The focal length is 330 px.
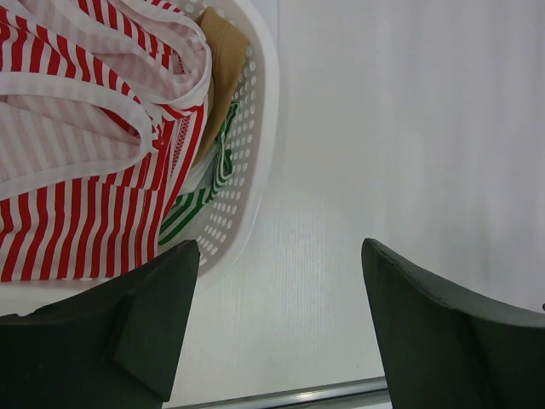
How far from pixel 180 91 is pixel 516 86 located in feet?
1.527

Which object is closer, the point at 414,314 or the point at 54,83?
the point at 414,314

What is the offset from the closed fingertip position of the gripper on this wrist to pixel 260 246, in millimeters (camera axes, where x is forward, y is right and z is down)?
(183, -18, 22)

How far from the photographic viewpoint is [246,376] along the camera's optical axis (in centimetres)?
32.7

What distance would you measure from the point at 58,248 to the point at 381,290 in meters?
0.203

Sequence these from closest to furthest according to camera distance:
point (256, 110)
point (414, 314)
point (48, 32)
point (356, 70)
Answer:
point (414, 314), point (48, 32), point (256, 110), point (356, 70)

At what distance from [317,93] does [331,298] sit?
0.723 feet

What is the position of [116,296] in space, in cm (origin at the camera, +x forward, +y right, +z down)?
(8.4, -4.1, 2.3)

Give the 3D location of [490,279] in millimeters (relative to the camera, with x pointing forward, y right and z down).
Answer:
(435, 283, 98)

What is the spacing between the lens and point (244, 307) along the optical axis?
32.7cm

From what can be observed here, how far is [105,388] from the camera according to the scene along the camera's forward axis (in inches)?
2.92

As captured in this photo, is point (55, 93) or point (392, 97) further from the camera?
point (392, 97)

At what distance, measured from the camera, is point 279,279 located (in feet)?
1.112

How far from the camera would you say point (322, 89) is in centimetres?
35.6

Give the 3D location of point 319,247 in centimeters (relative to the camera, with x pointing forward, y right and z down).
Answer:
(35.4, 4.5, 4.5)

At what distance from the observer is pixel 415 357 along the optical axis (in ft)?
0.294

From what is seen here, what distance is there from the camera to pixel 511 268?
1.468 feet

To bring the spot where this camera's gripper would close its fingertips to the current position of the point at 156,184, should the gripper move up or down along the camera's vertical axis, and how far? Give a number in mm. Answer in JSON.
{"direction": "up", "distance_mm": 34}

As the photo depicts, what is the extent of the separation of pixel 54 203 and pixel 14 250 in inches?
1.44

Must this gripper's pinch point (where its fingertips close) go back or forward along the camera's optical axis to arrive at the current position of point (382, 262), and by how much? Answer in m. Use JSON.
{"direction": "back", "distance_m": 0.031}

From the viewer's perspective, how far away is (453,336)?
0.070 meters

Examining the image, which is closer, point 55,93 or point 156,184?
point 55,93

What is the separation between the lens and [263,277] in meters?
0.333

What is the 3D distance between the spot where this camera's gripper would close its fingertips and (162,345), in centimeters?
6.3

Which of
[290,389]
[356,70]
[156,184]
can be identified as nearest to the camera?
[156,184]

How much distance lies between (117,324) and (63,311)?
0.040 ft

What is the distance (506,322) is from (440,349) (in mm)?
20
